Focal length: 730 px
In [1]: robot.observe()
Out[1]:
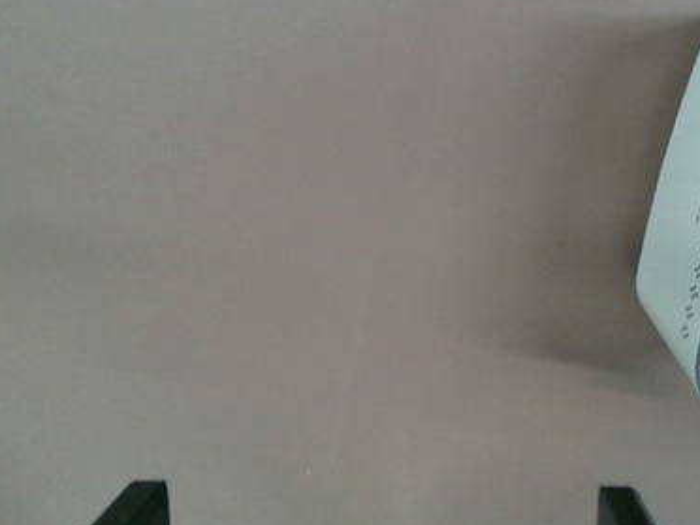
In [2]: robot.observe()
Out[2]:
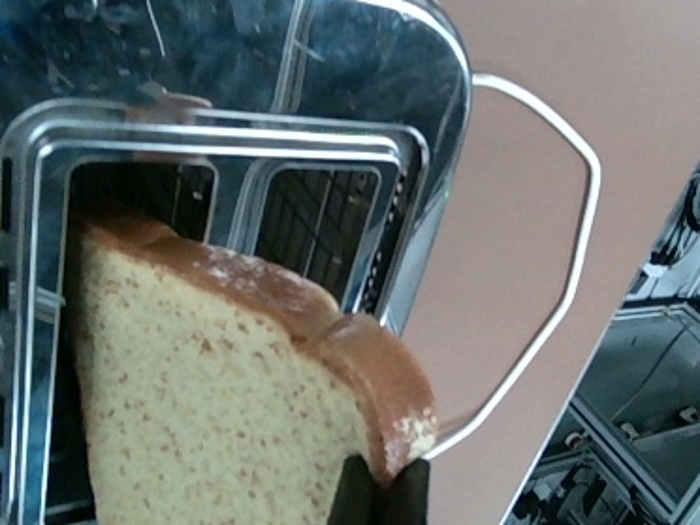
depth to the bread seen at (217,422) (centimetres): 19.1
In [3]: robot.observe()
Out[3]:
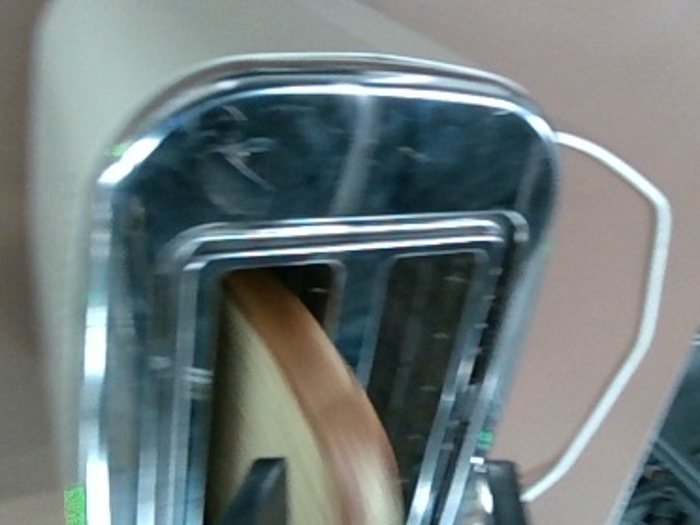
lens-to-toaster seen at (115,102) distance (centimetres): 19.4
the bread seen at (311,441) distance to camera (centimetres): 18.7
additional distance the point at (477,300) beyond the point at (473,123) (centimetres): 4.2
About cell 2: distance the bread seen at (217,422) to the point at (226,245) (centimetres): 5.6
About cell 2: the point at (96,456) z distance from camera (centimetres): 23.9
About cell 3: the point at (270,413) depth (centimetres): 20.6
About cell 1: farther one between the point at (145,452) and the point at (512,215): point at (145,452)
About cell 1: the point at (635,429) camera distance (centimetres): 61.1
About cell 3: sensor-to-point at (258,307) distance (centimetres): 21.3
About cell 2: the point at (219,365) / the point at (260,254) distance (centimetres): 6.7
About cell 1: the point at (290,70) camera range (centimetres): 55.9
